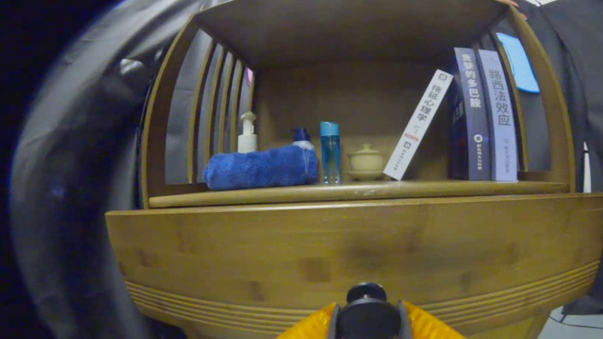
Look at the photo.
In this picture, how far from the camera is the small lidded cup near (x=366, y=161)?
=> Close to 45.5 cm.
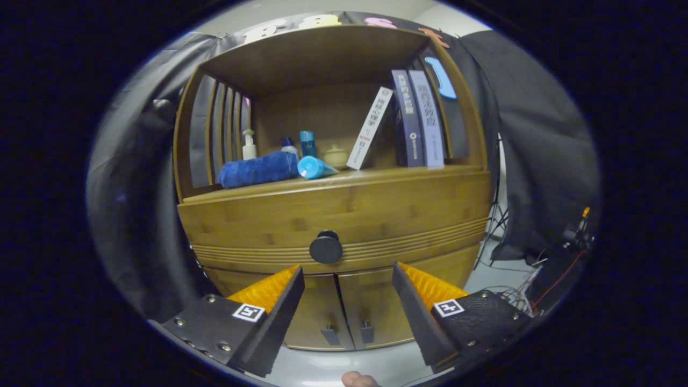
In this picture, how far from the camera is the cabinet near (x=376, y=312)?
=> Close to 26.9 cm.
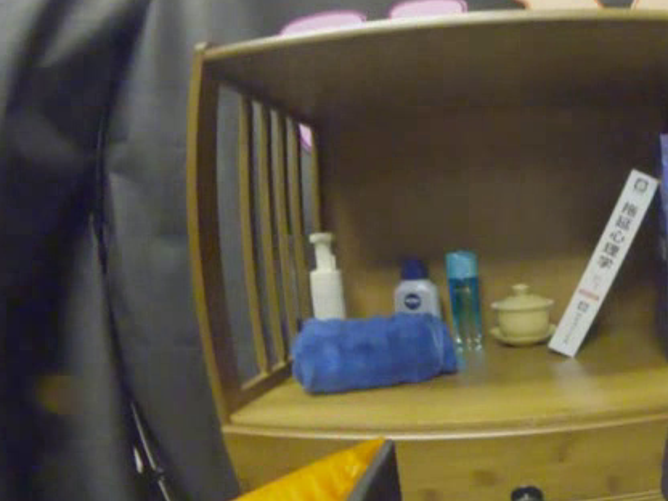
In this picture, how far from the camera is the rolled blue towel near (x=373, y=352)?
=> Close to 52.8 cm.
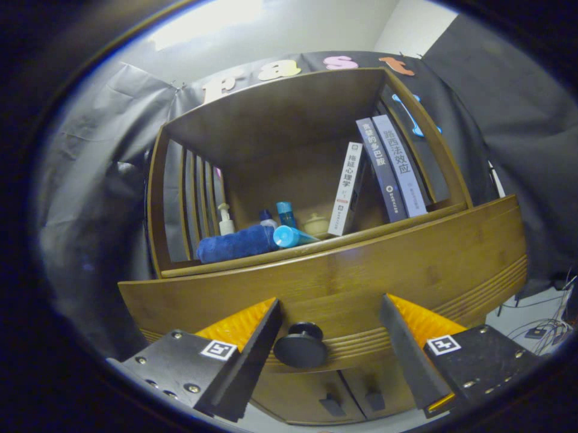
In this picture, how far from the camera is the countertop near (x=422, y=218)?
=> Close to 22.1 cm.
